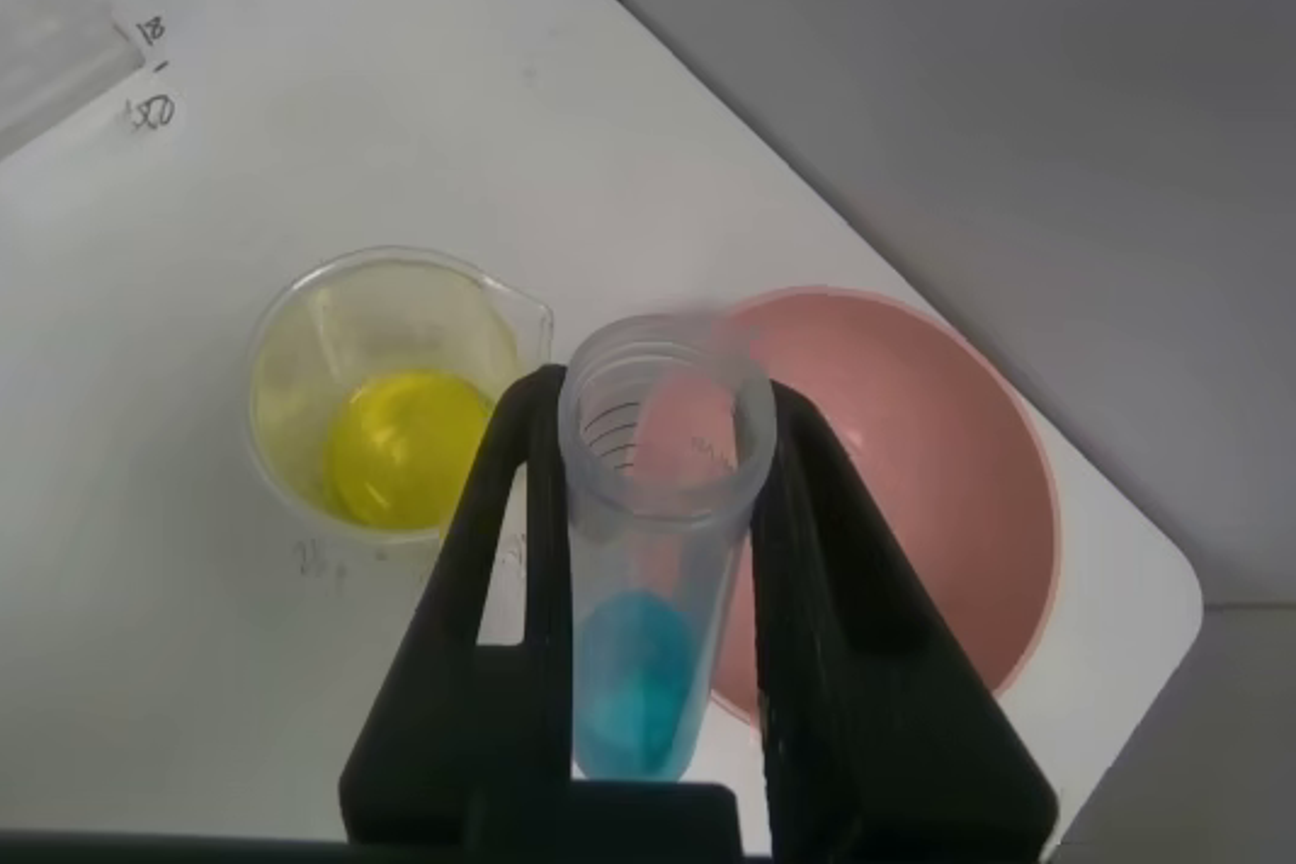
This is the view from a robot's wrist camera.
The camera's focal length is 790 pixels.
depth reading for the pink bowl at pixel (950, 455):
292 millimeters
